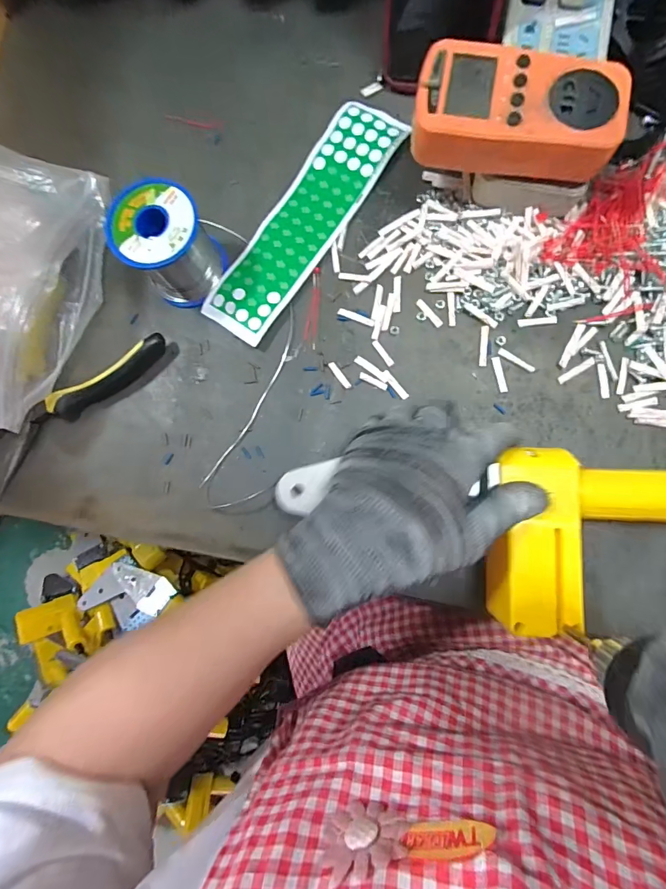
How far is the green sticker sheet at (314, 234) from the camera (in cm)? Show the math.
Endpoints: (383, 111), (229, 332)
Actual size ≈ 22.2 cm
Size in the image = √((383 − 229)² + (332 − 111)²) = 269 px
Focal length ≈ 410 px
Distance = focal length × actual size / size in the image = 410 × 22.2 / 269 = 33.8 cm
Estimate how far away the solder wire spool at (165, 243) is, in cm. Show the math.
Endpoints: (116, 196), (218, 282)
Actual size ≈ 10.3 cm
Size in the image = √((218 − 116)² + (282 − 196)²) = 133 px
Distance = focal length × actual size / size in the image = 410 × 10.3 / 133 = 31.8 cm
